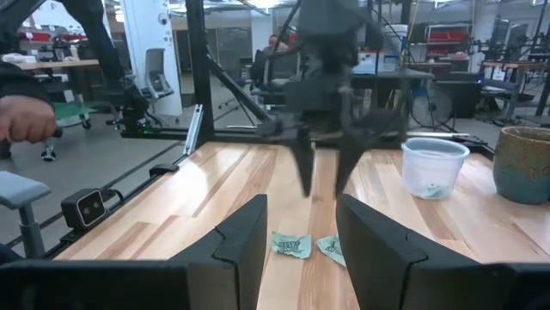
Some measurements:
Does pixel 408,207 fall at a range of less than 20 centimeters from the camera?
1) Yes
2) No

2

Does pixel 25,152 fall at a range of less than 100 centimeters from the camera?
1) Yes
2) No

2

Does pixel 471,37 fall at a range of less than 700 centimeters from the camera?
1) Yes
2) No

1

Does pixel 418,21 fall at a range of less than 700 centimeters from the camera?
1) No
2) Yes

2

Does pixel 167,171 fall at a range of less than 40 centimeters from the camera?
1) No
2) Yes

1

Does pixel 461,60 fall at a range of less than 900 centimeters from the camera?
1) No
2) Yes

2

